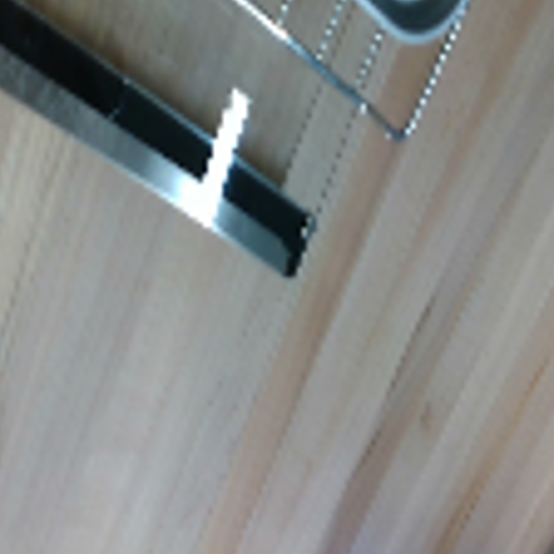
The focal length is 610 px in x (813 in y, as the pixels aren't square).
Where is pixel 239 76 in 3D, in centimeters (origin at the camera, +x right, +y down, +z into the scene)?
(-2.2, -9.0, 36.7)

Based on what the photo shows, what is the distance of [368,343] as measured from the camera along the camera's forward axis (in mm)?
462

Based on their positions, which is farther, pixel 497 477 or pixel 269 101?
pixel 497 477

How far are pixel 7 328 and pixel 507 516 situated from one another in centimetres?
43.5

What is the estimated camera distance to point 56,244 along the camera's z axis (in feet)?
1.23

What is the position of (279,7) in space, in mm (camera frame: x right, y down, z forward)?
(1, -119, 361)

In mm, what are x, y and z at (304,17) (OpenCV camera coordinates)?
(16, -117, 367)

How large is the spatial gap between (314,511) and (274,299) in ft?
0.50

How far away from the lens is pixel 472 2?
1.308 ft

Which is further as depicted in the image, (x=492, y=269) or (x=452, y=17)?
(x=492, y=269)

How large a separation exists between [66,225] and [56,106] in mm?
68

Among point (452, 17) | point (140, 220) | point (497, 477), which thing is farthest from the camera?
point (497, 477)

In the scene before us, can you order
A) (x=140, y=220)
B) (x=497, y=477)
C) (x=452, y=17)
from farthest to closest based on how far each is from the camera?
(x=497, y=477), (x=140, y=220), (x=452, y=17)

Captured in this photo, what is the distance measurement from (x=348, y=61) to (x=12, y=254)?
0.22 meters

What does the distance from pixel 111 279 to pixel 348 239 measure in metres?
0.16

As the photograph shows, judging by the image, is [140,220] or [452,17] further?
[140,220]

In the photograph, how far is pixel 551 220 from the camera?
466 millimetres

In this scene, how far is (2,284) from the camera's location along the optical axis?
1.227ft

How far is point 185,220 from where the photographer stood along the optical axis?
0.39m

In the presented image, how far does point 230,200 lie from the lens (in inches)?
14.35

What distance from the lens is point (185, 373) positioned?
42.7 centimetres

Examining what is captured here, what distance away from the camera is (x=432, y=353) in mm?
480

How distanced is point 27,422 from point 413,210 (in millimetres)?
286
